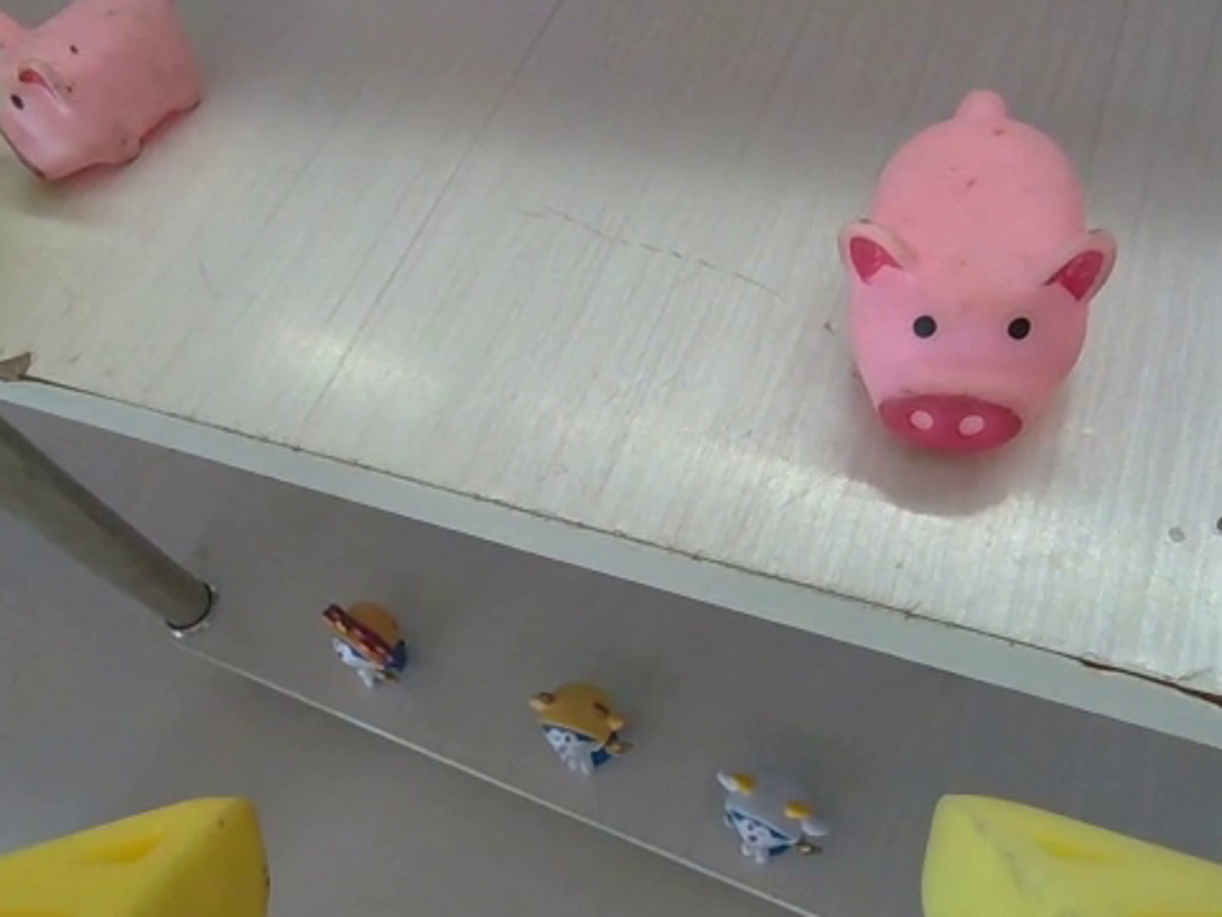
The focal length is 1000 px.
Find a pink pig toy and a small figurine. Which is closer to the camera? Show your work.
Pink pig toy: at (978, 266), depth ≈ 12.4 cm
Small figurine: at (581, 729), depth ≈ 38.9 cm
Comparison: 12.4 < 38.9
Closer: pink pig toy
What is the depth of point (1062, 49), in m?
0.176
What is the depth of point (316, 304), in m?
0.186
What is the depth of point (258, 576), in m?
0.508
